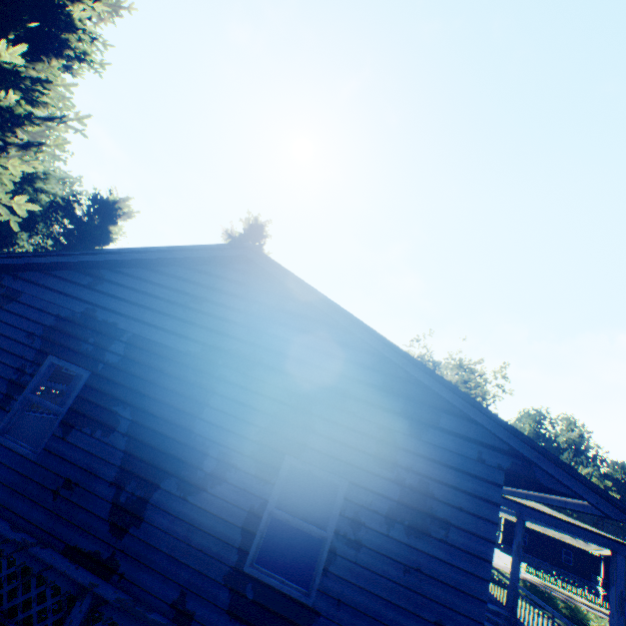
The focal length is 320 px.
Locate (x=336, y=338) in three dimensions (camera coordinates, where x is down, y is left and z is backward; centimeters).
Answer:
(47, -43, -577)

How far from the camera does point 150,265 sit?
6714mm

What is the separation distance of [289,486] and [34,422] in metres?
9.51

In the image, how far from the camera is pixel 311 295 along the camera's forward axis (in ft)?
18.4

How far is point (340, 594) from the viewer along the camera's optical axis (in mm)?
4273

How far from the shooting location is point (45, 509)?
16.5 feet

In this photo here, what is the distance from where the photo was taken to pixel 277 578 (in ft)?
14.6

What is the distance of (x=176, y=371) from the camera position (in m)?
5.79

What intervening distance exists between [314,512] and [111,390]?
1087 centimetres

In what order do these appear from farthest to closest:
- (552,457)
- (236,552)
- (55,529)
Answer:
1. (55,529)
2. (236,552)
3. (552,457)

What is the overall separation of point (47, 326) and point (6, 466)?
2.56m

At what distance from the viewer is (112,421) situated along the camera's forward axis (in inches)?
217

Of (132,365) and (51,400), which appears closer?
(132,365)

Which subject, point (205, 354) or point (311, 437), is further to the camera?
point (205, 354)

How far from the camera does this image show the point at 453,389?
4642 mm

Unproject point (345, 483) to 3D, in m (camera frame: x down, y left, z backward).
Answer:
(2.57, -0.49, -4.80)

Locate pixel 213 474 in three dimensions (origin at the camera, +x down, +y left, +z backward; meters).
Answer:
(2.56, 1.58, -5.03)

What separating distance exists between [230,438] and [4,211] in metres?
9.82

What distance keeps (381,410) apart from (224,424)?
2624 mm

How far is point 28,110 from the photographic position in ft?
29.4

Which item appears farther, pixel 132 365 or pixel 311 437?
pixel 132 365

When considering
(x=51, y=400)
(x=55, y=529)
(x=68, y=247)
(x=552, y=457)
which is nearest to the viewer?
(x=552, y=457)

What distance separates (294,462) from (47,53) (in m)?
13.6
